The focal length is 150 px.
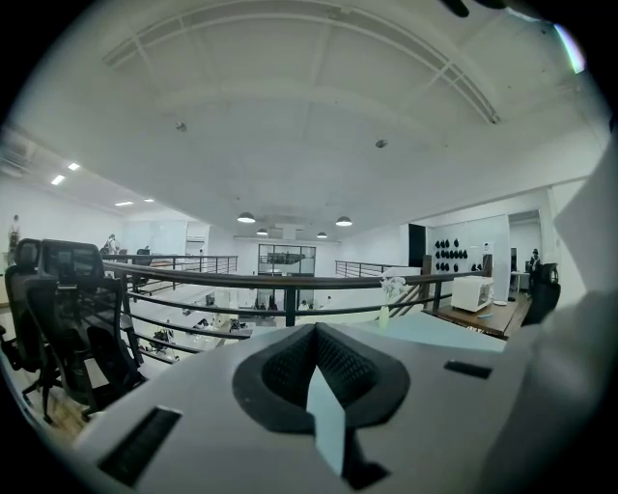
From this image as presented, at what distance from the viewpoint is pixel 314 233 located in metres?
7.292

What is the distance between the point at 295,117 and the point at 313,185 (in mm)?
2140

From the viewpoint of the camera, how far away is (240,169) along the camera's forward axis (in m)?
3.246

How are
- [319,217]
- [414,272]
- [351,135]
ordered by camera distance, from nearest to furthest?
[351,135], [414,272], [319,217]

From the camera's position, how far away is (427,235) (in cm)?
393.1

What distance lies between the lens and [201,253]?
4.930 meters

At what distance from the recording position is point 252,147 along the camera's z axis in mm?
2615

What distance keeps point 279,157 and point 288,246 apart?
190.29 inches

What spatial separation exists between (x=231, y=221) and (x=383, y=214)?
219.61 inches

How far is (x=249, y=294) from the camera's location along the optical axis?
289.67 inches

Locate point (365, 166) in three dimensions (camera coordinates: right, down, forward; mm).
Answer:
(1325, -2006, 3144)

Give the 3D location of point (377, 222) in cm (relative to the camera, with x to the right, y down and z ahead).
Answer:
(196.8, -78.7, 408.1)

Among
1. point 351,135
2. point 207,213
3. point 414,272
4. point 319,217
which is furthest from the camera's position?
point 319,217

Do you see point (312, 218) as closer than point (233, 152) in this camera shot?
No

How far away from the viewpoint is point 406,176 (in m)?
2.940

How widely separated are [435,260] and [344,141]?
176.71 inches

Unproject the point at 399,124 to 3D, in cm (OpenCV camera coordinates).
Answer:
(157.6, -221.7, 189.1)

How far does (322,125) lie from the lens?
2.184 meters

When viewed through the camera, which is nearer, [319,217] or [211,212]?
[211,212]

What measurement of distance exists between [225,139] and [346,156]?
260.7 centimetres

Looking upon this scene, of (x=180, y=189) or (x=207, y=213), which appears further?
(x=207, y=213)

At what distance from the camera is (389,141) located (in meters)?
2.309

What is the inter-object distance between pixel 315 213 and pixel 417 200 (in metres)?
3.907
